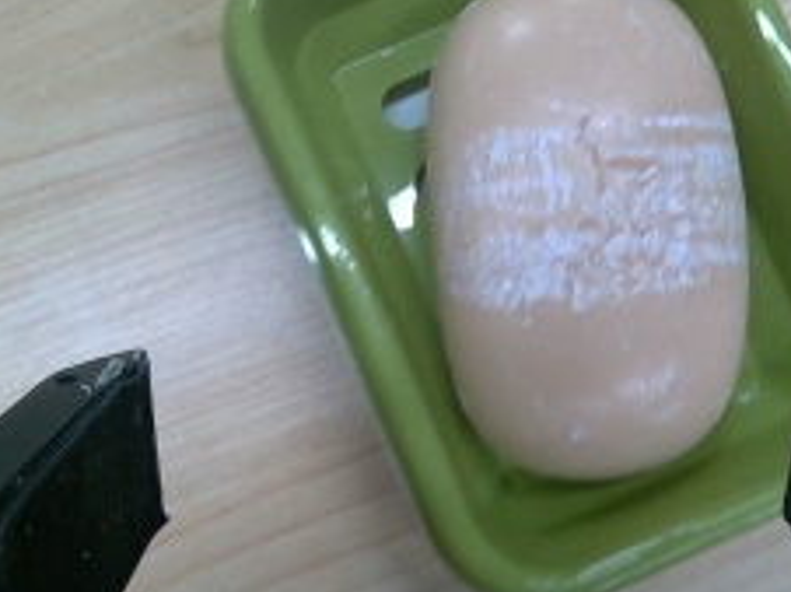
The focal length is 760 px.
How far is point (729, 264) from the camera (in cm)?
13.0
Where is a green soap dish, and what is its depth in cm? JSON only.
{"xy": [337, 19], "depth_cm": 14.6}
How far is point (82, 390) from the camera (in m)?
0.085
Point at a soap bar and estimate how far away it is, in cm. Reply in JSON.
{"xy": [582, 166], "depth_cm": 12.6}
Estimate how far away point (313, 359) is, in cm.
16.2
